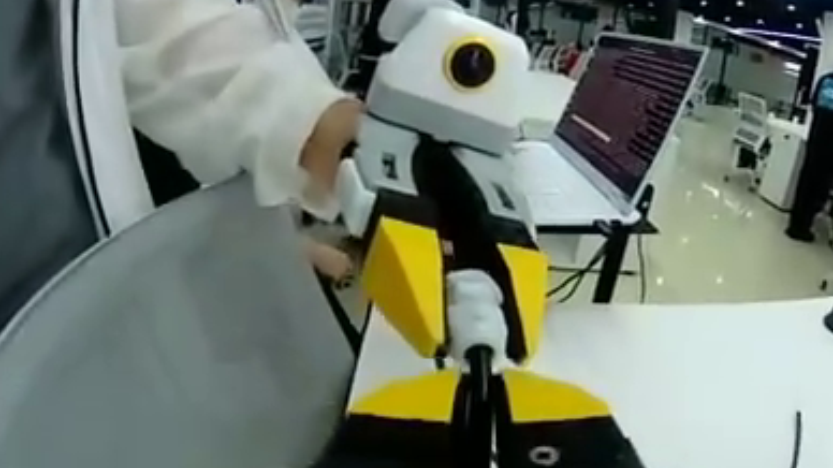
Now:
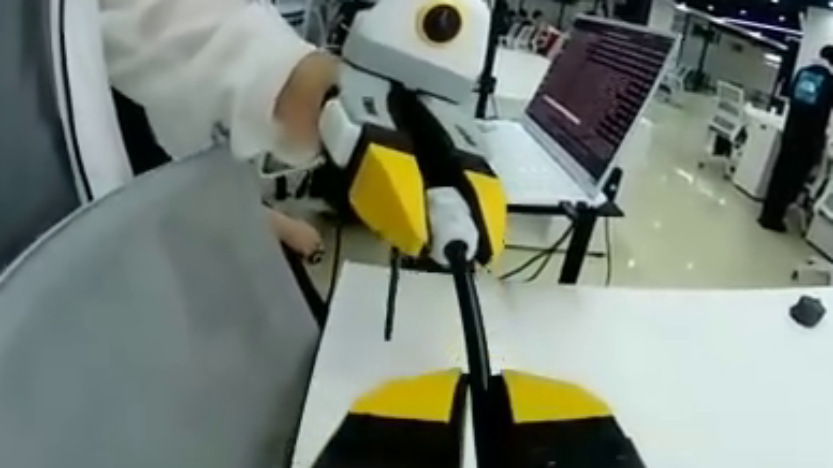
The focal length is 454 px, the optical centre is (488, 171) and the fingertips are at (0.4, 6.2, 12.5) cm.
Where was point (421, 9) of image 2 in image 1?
[449, 49]
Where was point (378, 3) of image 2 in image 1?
[402, 43]
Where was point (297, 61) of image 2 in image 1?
[321, 111]
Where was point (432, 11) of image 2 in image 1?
[461, 51]
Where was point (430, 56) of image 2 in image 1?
[460, 103]
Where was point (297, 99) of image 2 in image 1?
[320, 151]
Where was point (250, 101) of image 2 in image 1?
[274, 150]
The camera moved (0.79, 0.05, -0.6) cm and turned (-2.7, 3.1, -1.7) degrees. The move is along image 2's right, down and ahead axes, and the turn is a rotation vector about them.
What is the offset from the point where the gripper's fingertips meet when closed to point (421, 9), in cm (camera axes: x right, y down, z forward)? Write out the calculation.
Match in image 1: (449, 49)
Lens distortion: too large to triangulate
Estimated depth: about 23.3 cm
Right of the camera: about -3.6 cm
Down from the camera: about -8.8 cm
Offset = (right, down, depth) - fingertips = (-3.6, -8.8, 23.3) - (0.4, 6.2, 12.5) = (-4.0, -15.0, 10.8) cm
Between the fingers? no
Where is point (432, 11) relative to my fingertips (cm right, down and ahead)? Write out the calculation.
Match in image 1: (461, 51)
Lens distortion: too large to triangulate
Estimated depth: about 23.4 cm
Right of the camera: about -3.0 cm
Down from the camera: about -8.7 cm
Offset = (right, down, depth) - fingertips = (-3.0, -8.7, 23.4) - (0.4, 6.2, 12.5) = (-3.4, -14.9, 10.9) cm
Between the fingers? no
